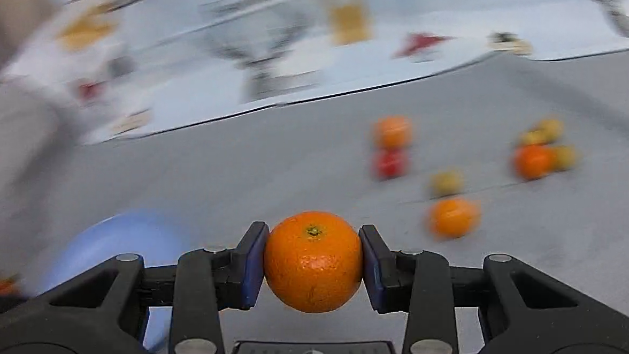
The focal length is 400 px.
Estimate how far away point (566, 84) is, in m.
0.416
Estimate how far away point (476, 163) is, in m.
0.383
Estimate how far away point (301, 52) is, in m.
0.637
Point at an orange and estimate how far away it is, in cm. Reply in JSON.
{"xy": [313, 254], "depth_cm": 11.8}
